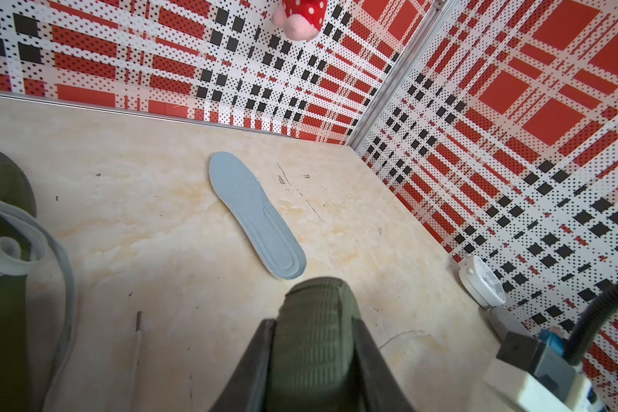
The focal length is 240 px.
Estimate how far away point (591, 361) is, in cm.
48.7
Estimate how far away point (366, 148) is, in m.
0.81
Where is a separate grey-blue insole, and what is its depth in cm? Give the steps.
Position in the image: (237, 187)
Endpoints: (214, 154), (297, 276)
Apparent span = √((297 − 214)² + (276 − 154)²) = 148 px
Real span ≈ 23.1 cm
Depth = focal length × real span / apparent span = 240 × 23.1 / 148 = 37.5 cm
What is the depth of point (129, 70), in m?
0.39
